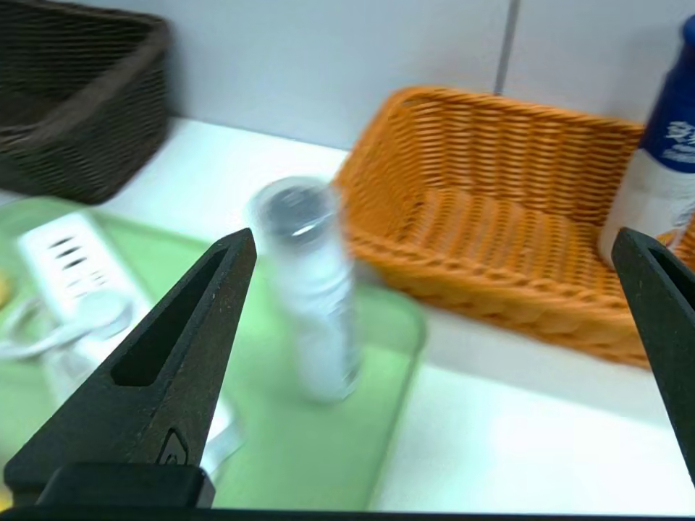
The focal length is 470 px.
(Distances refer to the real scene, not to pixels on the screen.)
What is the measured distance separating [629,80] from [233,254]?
0.35m

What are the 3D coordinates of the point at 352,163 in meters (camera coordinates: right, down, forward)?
(0.005, -0.068, 0.335)

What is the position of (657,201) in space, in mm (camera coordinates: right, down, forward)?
(199, -38, 284)

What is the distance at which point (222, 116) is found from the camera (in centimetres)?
52.5

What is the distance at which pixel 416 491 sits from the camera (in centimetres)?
26.6

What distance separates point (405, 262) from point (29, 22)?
0.49 m

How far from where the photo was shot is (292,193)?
0.678 feet

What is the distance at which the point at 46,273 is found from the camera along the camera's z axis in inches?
13.81

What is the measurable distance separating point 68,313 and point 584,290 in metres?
0.32

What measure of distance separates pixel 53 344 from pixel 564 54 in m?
0.40

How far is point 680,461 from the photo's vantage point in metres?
0.27

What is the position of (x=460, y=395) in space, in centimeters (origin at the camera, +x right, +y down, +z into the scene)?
(7.5, 8.9, 30.5)

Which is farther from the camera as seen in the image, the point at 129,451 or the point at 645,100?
the point at 645,100

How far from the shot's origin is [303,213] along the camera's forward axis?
20.0cm

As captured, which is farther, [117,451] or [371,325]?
[371,325]

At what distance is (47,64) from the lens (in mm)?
540

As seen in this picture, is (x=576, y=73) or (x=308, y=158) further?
(x=308, y=158)

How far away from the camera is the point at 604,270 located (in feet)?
1.16

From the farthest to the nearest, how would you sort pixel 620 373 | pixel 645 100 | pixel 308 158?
1. pixel 308 158
2. pixel 645 100
3. pixel 620 373

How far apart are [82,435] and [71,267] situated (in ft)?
1.06

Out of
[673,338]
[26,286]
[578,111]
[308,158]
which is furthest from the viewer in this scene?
[308,158]

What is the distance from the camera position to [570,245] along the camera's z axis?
0.37m

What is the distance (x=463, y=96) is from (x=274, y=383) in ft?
0.88
